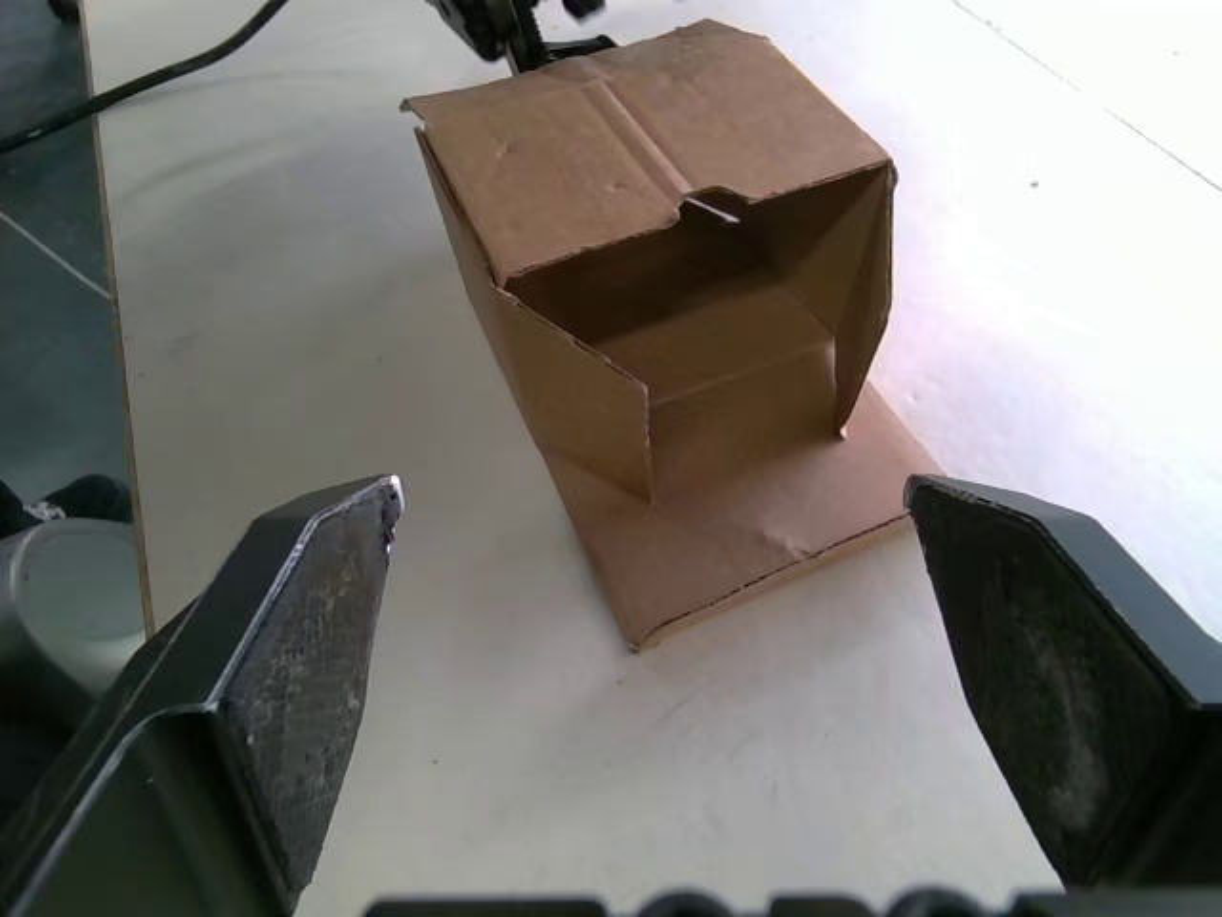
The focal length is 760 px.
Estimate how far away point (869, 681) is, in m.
0.163
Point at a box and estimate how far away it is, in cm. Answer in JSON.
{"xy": [669, 211], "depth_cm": 16.4}
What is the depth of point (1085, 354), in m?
0.227
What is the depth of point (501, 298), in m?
0.160
